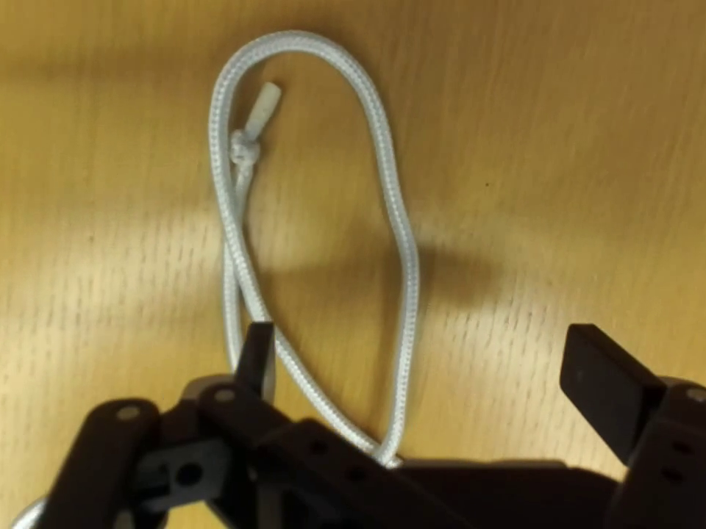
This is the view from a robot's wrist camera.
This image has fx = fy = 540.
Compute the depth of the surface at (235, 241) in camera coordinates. 18.5 cm
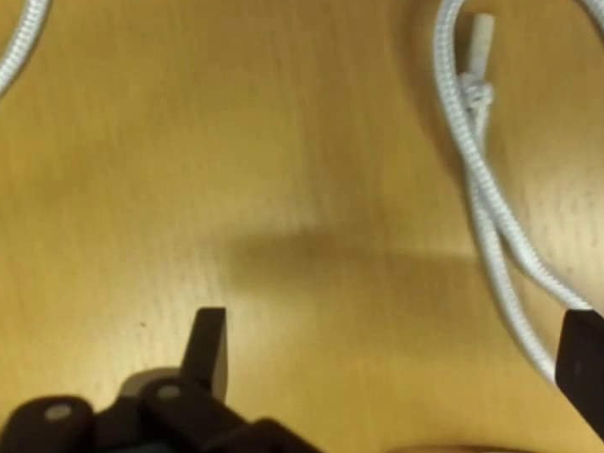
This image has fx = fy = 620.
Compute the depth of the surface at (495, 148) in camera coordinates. 20.9 cm
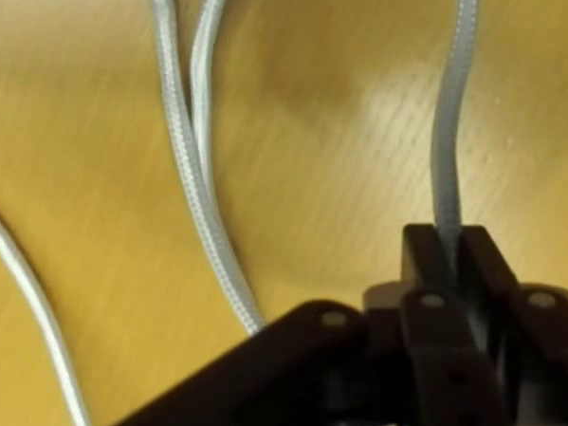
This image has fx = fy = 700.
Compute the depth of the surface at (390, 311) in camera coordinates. 13.3 cm
